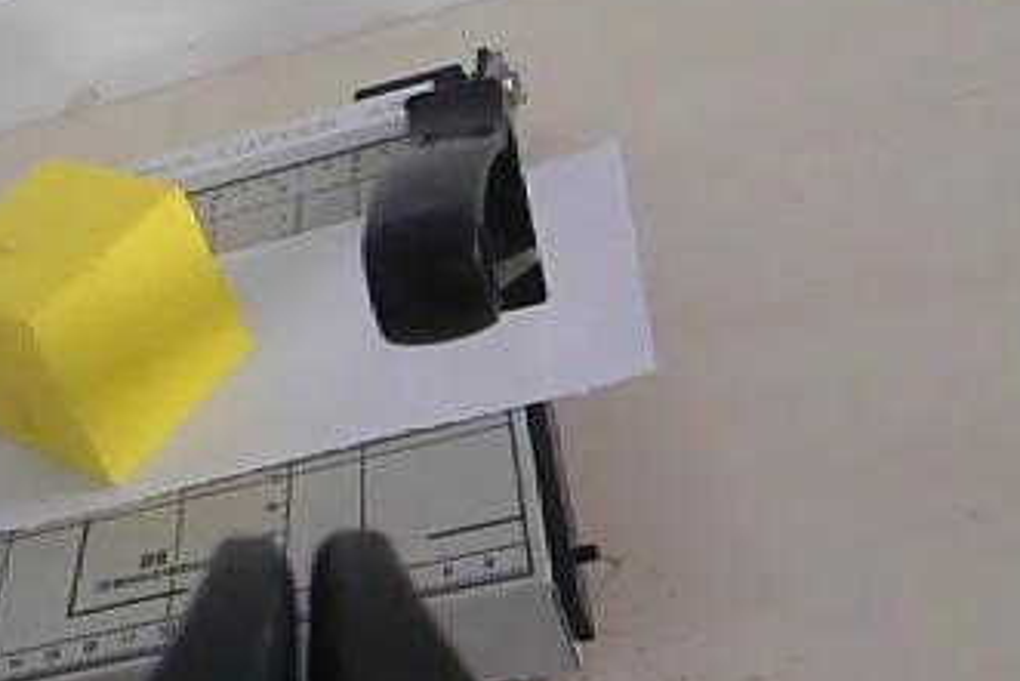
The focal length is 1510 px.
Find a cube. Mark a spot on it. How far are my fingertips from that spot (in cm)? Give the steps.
Where the fingertips would meet: pixel (300, 640), depth ~ 12.0 cm
Cube: pixel (81, 315), depth ~ 39.4 cm
Ahead = object depth - fingertip depth = 39.4 - 12.0 = 27.4 cm
Right of the fingertips ~ -5.8 cm
Down from the fingertips ~ -1.1 cm
Straight-line distance = sqrt(ahead**2 + right**2 + down**2) = sqrt(27.4**2 + (-5.8)**2 + (-1.1)**2) = 28.0 cm
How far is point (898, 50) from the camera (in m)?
0.522
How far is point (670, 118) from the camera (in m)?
0.535
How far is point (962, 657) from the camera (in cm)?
33.5
